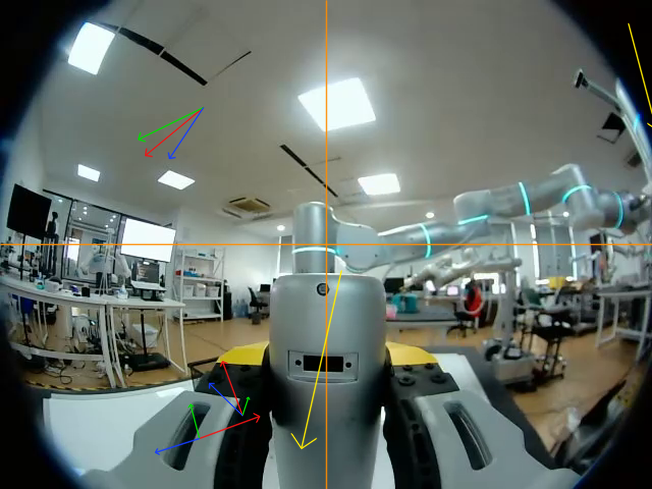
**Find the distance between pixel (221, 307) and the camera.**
4.53 m

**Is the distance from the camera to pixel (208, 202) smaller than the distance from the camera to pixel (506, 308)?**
no

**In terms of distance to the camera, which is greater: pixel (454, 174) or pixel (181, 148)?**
pixel (454, 174)

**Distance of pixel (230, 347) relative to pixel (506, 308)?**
3.50 m

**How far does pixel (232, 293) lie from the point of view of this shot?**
5.24 m

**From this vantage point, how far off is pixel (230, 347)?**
2.69 m

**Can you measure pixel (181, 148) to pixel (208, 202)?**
2.00 m

